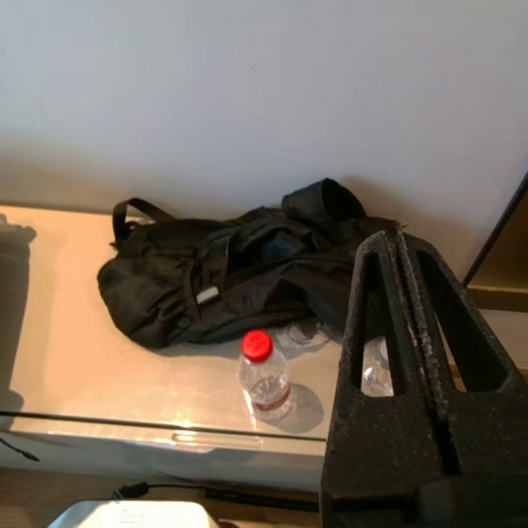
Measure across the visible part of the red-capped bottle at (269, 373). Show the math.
Real size ≈ 5.9 cm
Edges: (238, 377), (287, 371)
Size in the image = sqrt((287 - 238)^2 + (377 - 371)^2) = 49 px
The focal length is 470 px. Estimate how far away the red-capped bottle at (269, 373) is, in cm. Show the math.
Depth = focal length * real size / size in the image = 470 * 5.9 / 49 = 56.6 cm
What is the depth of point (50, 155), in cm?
76.7
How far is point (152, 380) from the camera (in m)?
0.723
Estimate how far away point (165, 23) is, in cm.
55.9
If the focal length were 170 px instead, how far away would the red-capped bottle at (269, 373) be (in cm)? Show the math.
Depth = focal length * real size / size in the image = 170 * 5.9 / 49 = 20.5 cm
